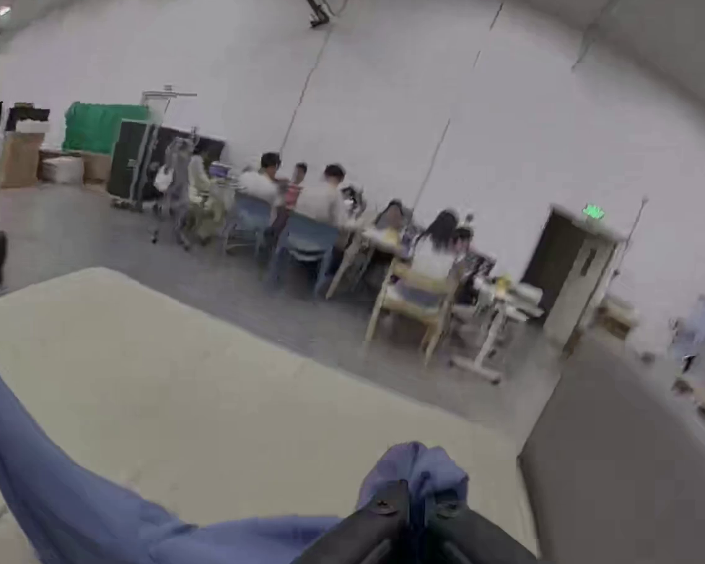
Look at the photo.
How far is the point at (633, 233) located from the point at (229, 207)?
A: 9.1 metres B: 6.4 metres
B

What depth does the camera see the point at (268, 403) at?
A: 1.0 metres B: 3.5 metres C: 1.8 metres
A

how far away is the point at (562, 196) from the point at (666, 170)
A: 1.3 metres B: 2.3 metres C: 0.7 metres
B

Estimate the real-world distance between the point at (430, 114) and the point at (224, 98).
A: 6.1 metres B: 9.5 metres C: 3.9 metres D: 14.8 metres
C

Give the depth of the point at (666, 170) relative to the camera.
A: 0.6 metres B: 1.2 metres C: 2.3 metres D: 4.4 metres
D

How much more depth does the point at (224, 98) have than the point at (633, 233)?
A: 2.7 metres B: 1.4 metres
B

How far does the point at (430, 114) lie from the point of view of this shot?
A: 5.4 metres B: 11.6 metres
A

